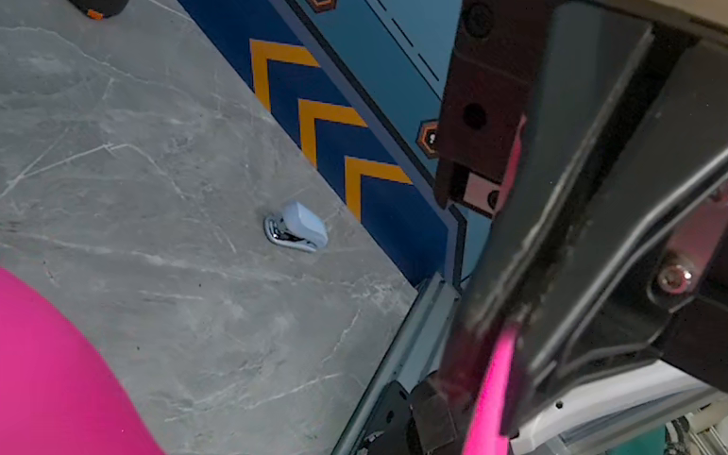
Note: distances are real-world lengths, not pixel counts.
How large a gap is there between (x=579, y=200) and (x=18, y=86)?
515 millimetres

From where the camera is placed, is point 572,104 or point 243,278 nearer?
point 572,104

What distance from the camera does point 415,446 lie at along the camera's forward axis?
0.491m

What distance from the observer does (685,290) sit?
5.08 inches

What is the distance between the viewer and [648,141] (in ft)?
0.348

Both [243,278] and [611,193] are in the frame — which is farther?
[243,278]

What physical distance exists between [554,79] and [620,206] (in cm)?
3.1

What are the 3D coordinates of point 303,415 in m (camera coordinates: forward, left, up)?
(0.531, 0.049, -0.150)

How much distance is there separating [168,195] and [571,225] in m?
0.500

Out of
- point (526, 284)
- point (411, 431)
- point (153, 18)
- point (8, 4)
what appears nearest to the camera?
point (526, 284)

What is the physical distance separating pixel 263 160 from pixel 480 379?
1.986ft

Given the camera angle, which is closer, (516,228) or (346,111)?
(516,228)

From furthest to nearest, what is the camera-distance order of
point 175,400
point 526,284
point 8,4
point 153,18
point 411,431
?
point 153,18 > point 8,4 > point 411,431 > point 175,400 > point 526,284

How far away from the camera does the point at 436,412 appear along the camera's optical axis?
0.468 meters

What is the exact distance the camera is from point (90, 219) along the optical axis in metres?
0.497

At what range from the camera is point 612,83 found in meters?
0.116

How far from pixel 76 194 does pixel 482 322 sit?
47.2 cm

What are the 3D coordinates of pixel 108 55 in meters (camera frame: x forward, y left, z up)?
(0.608, 0.220, 0.137)

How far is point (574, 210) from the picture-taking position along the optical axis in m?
0.106

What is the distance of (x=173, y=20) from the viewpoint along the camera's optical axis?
0.703 meters

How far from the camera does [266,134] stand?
71.4 centimetres

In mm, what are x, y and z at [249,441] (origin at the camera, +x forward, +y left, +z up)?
(483, 85, -154)

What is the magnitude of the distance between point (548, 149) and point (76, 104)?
51.9cm
